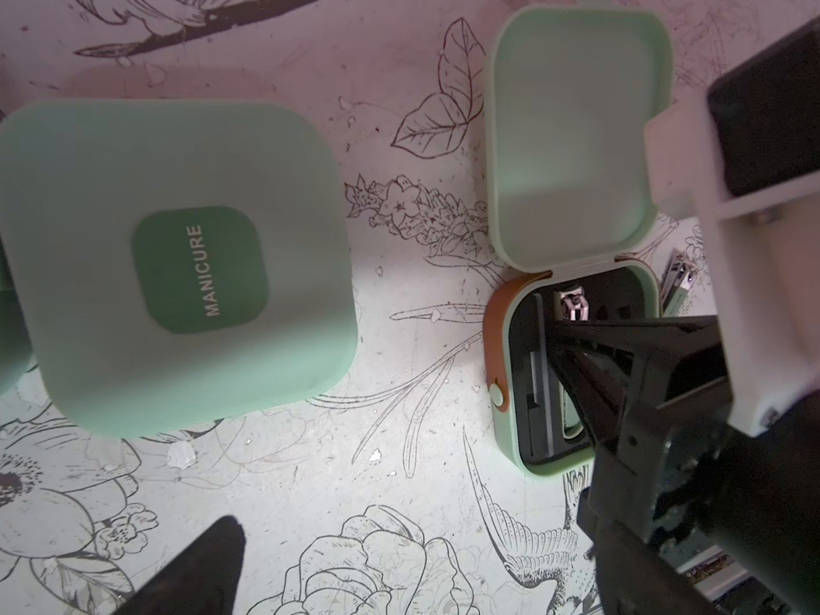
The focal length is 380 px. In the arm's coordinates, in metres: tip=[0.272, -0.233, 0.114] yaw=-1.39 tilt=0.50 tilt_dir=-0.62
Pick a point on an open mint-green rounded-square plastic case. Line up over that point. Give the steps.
Open mint-green rounded-square plastic case: pixel (510, 437)
Going straight down, the gripper lands at: (346, 407)
Offset right in the picture ≈ 0.088 m
Offset up in the picture ≈ -0.023 m
Picture right, in the arm's axes = (cos(yaw), sin(yaw)) = (cos(-1.39), sin(-1.39)) = (0.180, -0.984)
Picture up, in the arm's axes = (-sin(yaw), cos(yaw)) = (0.984, 0.180)
Move = offset right × picture right + offset up × picture up = 0.088 × (0.180, -0.984) + (-0.023) × (0.984, 0.180) = (-0.007, -0.091) m
Goal = tip + move = (0.272, -0.233) + (-0.007, -0.091) = (0.265, -0.324) m
Length of the move = √((-0.007)² + (-0.091)²) = 0.091 m
Lined up already (within 0.02 m)? 0.091 ≥ 0.02, so no
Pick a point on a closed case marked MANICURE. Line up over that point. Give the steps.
Closed case marked MANICURE: pixel (170, 266)
Going straight down, the gripper lands at: (346, 407)
Offset right in the picture ≈ -0.063 m
Offset up in the picture ≈ 0.064 m
Picture right, in the arm's axes = (cos(yaw), sin(yaw)) = (cos(-1.39), sin(-1.39)) = (0.180, -0.984)
Picture up, in the arm's axes = (-sin(yaw), cos(yaw)) = (0.984, 0.180)
Move = offset right × picture right + offset up × picture up = -0.063 × (0.180, -0.984) + 0.064 × (0.984, 0.180) = (0.052, 0.074) m
Goal = tip + move = (0.272, -0.233) + (0.052, 0.074) = (0.324, -0.159) m
Length of the move = √(0.052² + 0.074²) = 0.090 m
Lined up already (within 0.02 m)? 0.090 ≥ 0.02, so no
